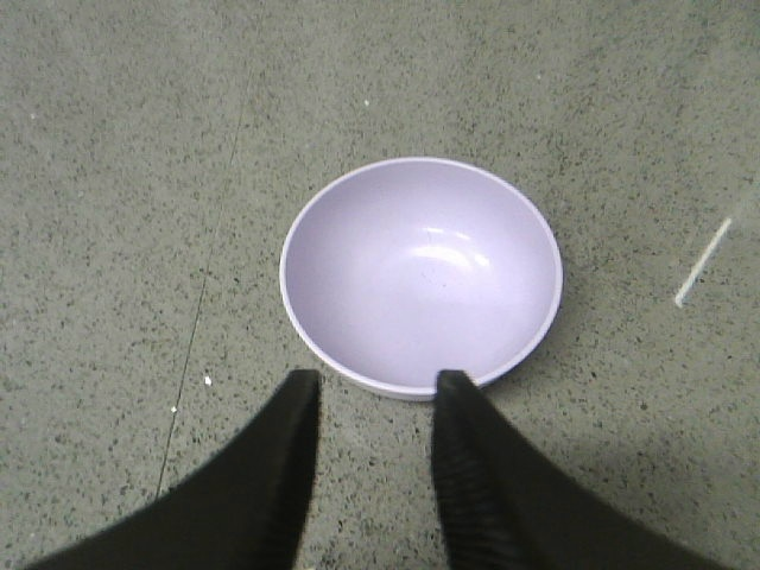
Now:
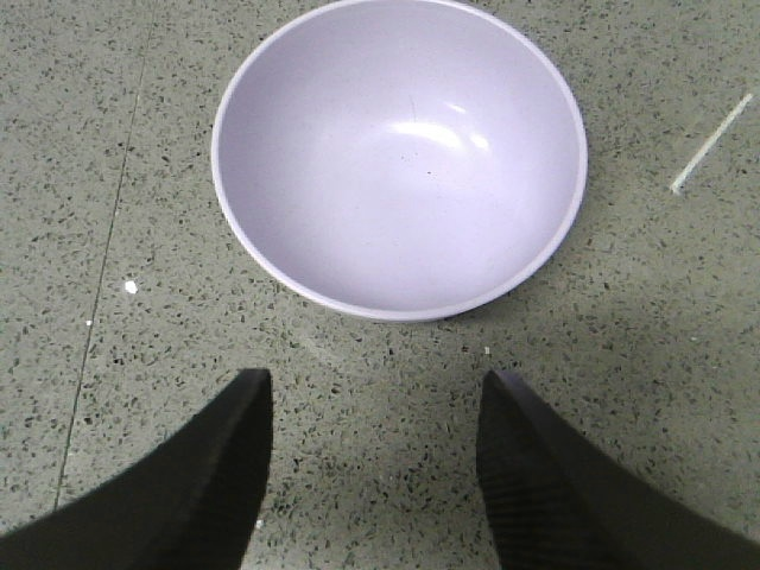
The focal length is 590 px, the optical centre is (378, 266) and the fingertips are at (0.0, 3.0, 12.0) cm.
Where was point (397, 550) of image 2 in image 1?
out of view
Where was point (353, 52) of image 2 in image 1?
[383, 198]
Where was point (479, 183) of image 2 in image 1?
[483, 292]
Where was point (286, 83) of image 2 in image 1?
[334, 221]
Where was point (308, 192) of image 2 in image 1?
[348, 301]
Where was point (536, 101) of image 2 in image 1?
[522, 230]
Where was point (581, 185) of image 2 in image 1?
[558, 291]
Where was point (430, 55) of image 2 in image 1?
[441, 198]
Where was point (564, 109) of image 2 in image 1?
[542, 234]
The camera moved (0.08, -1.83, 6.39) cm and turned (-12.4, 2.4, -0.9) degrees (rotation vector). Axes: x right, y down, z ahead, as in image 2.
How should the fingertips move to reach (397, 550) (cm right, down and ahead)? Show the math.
Same point in image 1: out of view, so can't triangulate
Depth by eye ≈ 21.6 cm
Right of the camera = (x − centre x) × depth ÷ focal length = (397 − 378) × 21.6 ÷ 590 = 0.7 cm
Down from the camera = (y − centre y) × depth ÷ focal length = (550 − 266) × 21.6 ÷ 590 = 10.4 cm
From the fingertips = (right, down, depth) − fingertips = (0.7, 10.4, 21.6) − (0.0, 3.0, 12.0) = (0.7, 7.4, 9.6) cm
Is that point where the fingertips would close? no
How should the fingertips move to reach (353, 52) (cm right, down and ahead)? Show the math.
Same point in image 1: (383, 198)
Lens distortion: small, but the parallax is too slight for a reliable depth
Depth by eye ≈ 24.7 cm
Right of the camera = (x − centre x) × depth ÷ focal length = (353 − 378) × 24.7 ÷ 590 = -1.0 cm
Down from the camera = (y − centre y) × depth ÷ focal length = (52 − 266) × 24.7 ÷ 590 = -9.0 cm
From the fingertips = (right, down, depth) − fingertips = (-1.0, -9.0, 24.7) − (0.0, 3.0, 12.0) = (-1.0, -12.0, 12.7) cm
Is that point where the fingertips would close? no
